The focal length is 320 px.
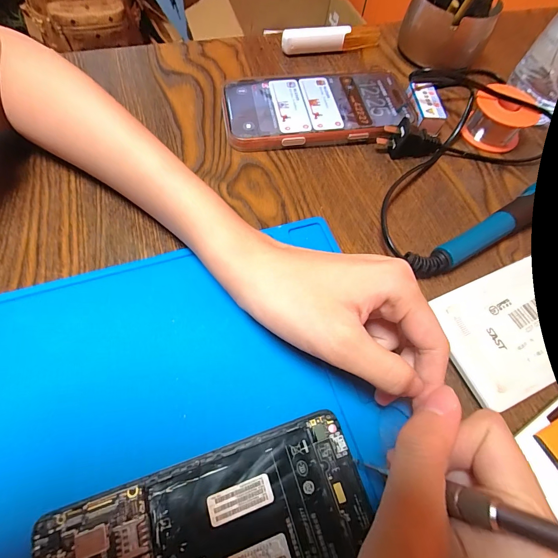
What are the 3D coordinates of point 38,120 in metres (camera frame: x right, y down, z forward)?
(-0.155, -0.102, 0.207)

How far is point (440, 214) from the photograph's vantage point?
0.826 ft

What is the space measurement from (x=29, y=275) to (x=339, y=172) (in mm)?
234

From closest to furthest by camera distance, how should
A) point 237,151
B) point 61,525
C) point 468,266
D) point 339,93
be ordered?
point 61,525 < point 468,266 < point 237,151 < point 339,93

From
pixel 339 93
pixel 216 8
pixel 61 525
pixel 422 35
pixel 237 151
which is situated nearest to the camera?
pixel 61 525

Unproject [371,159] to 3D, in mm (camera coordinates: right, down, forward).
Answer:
(79, -102, 275)

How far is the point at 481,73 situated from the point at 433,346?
331 millimetres

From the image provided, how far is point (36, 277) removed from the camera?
20.6 centimetres

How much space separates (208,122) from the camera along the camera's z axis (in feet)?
0.929

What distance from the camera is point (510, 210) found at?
9.17 inches

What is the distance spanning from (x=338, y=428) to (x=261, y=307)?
77mm

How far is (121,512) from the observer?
0.478 ft

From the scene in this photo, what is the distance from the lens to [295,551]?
148 mm

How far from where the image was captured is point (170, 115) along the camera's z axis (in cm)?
27.9

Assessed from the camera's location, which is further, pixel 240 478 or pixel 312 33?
pixel 312 33

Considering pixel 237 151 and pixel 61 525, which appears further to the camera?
pixel 237 151

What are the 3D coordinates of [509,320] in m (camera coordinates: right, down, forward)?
(0.143, 0.026, 0.200)

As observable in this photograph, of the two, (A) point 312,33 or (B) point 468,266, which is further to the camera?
(A) point 312,33

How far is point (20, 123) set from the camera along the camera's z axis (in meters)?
0.221

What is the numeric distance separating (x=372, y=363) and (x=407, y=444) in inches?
1.29

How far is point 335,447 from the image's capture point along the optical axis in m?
0.167

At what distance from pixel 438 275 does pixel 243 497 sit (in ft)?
0.598

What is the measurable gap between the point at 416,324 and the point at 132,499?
15.5 cm
